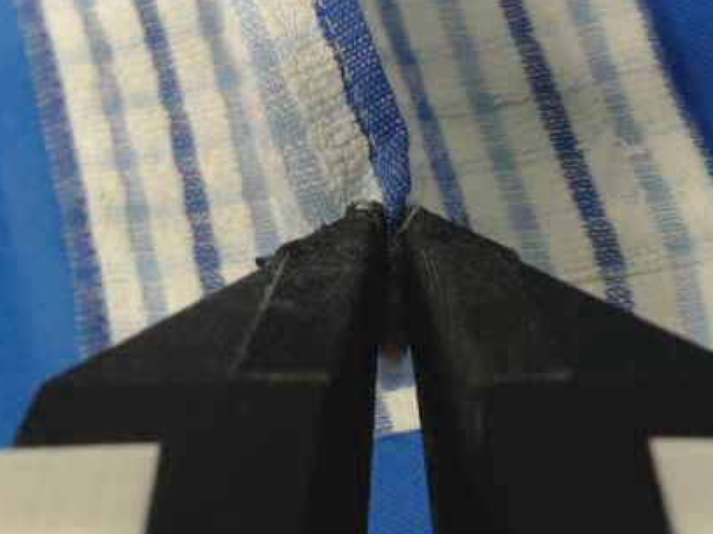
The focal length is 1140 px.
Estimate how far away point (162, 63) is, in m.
0.255
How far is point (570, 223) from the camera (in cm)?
23.6
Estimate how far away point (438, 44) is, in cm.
24.7
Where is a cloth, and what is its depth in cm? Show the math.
Location: (216, 76)
Edges: (30, 54), (655, 50)
Apparent size = √((655 − 30)² + (54 − 50)²) = 625 px
True size ≈ 13.9 cm
Depth = focal length × true size / apparent size = 1140 × 13.9 / 625 = 25.4 cm
